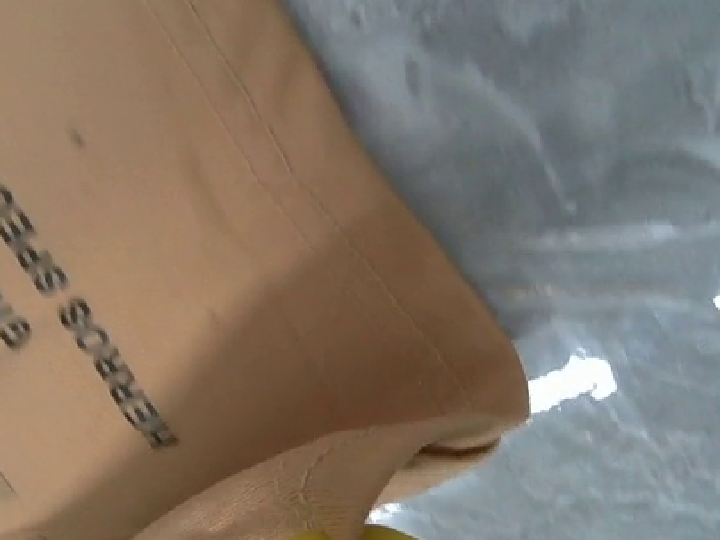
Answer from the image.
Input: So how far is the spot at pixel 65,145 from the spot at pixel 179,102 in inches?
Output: ~1.0 in
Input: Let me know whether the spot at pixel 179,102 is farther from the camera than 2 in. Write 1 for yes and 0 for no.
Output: 1
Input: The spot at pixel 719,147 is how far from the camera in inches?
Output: ~4.4 in
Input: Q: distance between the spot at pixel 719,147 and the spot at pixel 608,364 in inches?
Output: ~1.6 in
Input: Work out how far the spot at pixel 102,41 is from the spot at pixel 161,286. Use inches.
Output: ~1.8 in
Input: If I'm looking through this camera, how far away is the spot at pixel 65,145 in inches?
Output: ~5.0 in
